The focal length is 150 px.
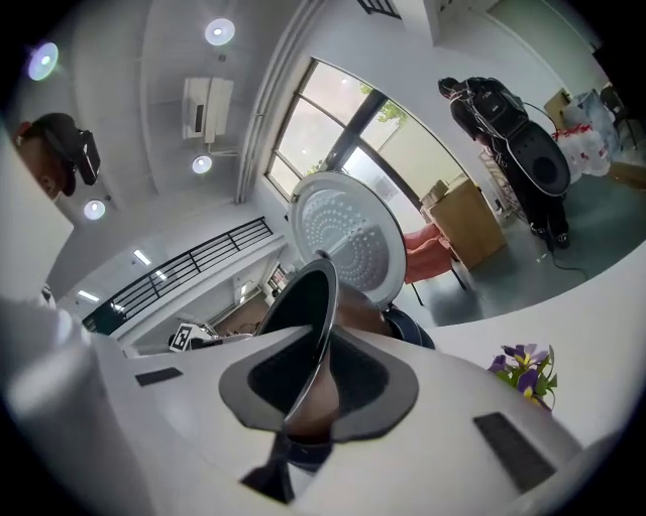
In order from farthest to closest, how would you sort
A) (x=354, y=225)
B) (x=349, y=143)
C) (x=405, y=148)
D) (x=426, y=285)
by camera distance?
(x=349, y=143) > (x=405, y=148) > (x=426, y=285) > (x=354, y=225)

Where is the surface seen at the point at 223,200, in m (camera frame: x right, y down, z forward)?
(-3.591, -2.022, 4.952)

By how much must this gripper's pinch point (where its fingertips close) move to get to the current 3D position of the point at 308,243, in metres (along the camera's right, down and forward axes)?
(-0.021, -0.078, 0.233)

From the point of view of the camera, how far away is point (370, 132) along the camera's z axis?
2.470 metres

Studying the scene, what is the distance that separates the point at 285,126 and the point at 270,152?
1.009m

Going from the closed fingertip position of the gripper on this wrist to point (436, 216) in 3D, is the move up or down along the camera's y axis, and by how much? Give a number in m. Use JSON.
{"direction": "up", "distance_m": 0.433}

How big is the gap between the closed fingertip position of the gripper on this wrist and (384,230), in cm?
14.1

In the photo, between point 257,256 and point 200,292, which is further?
point 257,256

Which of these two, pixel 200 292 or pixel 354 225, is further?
pixel 200 292

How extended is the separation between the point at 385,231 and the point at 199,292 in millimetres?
4687

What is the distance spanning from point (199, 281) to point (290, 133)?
15.643ft

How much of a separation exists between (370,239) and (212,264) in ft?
16.772

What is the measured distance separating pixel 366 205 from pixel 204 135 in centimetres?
534.9

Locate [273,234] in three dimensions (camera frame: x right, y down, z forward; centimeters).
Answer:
(-180.2, -76.8, 562.4)

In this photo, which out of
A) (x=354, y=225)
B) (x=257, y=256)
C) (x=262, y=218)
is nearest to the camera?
(x=354, y=225)

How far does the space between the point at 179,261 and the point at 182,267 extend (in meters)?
0.219

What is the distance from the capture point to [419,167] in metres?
2.234

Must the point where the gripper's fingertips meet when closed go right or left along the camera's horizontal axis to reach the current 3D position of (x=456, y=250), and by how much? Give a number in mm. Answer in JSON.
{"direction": "right", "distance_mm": 1414}

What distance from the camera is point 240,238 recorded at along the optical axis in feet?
16.058

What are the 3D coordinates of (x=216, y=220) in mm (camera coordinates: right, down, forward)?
(-3640, -1204, 4700)

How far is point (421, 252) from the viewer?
1.253 m

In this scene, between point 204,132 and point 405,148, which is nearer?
point 405,148

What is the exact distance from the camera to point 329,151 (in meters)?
3.200

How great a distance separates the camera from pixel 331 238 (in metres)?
0.278

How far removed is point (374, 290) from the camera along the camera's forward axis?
241 mm

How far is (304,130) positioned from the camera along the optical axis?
3334 mm

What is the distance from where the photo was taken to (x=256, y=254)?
469.0 cm
